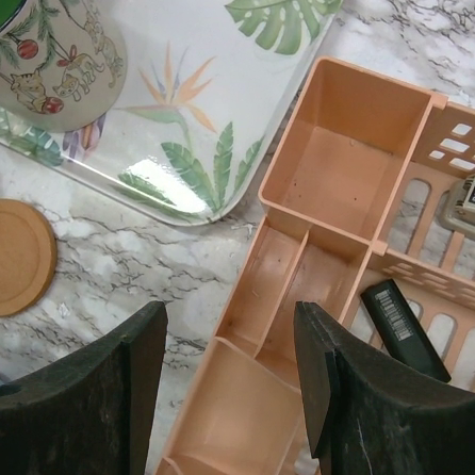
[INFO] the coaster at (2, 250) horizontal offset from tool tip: left by 7 inches
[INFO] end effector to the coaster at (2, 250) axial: 5 inches
